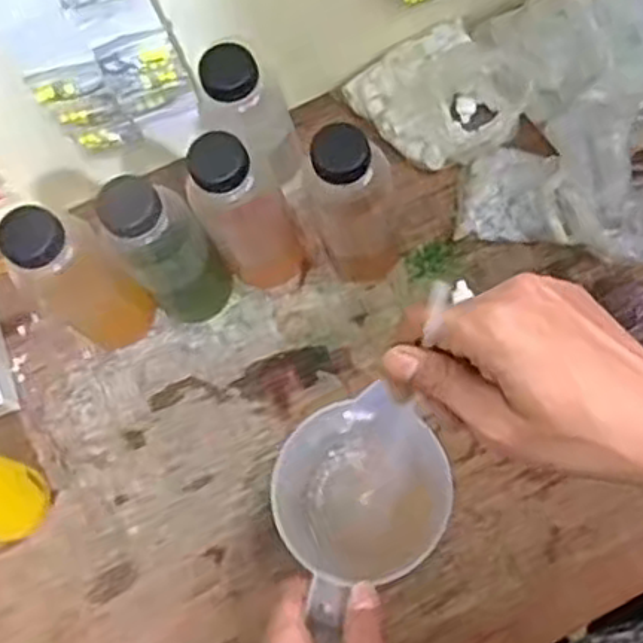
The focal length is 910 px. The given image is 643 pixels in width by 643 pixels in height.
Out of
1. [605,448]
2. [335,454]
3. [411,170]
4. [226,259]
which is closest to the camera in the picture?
[605,448]

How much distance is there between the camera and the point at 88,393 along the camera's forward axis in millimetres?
772

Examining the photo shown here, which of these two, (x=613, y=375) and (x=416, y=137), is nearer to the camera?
(x=613, y=375)

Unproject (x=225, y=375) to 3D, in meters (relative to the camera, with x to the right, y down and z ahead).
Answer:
(-0.077, 0.043, 0.765)

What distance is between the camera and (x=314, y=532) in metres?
0.617

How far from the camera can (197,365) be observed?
2.520 ft

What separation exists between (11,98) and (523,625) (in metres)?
0.534

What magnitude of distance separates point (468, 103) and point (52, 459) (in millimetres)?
456

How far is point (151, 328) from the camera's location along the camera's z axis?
30.58 inches

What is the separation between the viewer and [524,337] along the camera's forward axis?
0.371 meters

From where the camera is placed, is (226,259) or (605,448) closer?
(605,448)

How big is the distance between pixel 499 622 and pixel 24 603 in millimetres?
355

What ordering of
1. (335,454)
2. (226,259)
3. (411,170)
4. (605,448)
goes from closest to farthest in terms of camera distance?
1. (605,448)
2. (335,454)
3. (226,259)
4. (411,170)

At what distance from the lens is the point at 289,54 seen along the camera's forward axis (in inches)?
30.08

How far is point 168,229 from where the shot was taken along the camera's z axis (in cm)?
63.7

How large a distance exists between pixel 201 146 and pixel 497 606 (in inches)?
15.68

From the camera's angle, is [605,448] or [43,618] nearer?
[605,448]

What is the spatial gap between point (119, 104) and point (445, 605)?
17.25 inches

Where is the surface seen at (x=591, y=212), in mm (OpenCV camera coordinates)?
(222, -90, 729)

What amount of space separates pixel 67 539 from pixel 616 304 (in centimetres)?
47.8

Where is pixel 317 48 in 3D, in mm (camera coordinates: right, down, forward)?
(-3, -234, 770)

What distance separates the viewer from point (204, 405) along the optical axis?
2.487ft

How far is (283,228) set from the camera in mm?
710
